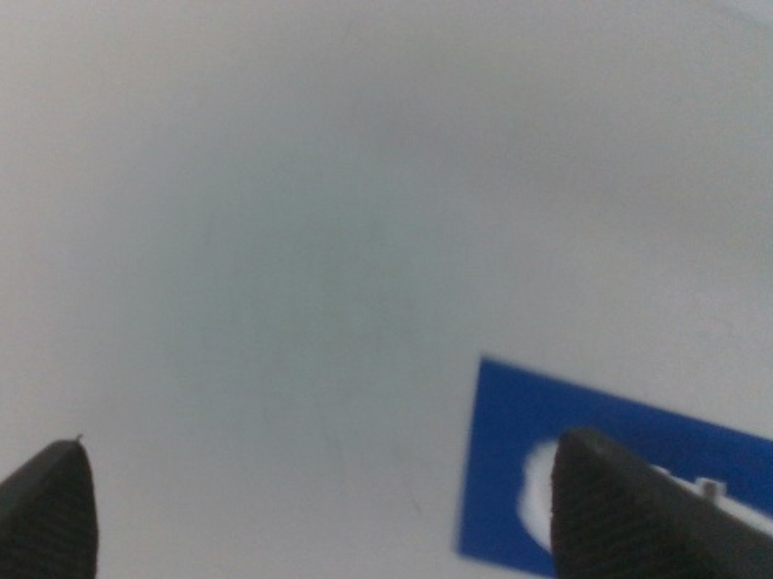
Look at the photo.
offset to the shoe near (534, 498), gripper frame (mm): 113 to the right, then 152 down, then 211 forward
